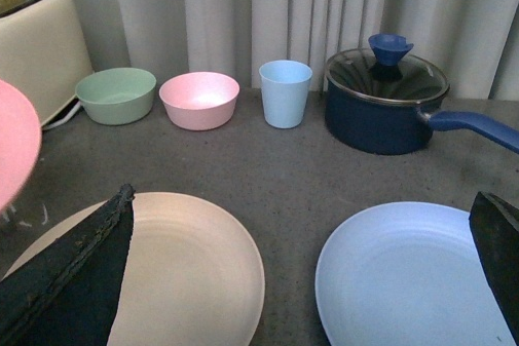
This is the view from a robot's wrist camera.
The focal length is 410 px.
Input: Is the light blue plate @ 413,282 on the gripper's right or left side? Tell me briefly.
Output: That's right.
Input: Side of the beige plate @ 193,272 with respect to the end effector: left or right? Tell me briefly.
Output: My answer: left.
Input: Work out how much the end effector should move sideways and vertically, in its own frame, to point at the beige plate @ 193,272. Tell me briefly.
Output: It's 0.07 m to the left and 0.24 m down.
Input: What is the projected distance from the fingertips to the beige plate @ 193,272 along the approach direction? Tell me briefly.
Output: Looks like 0.17 m.
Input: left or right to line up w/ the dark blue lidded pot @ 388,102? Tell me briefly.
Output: Right for the dark blue lidded pot @ 388,102.
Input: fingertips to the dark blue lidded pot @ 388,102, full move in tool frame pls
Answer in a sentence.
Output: You'd move 0.14 m to the right, 0.17 m down and 0.36 m forward.
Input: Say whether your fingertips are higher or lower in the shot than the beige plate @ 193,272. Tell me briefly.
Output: The fingertips are higher in the shot.
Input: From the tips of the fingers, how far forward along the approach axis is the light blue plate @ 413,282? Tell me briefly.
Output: Something like 0.17 m.
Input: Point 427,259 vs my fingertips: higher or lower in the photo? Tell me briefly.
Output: Point 427,259 is lower in the photo.
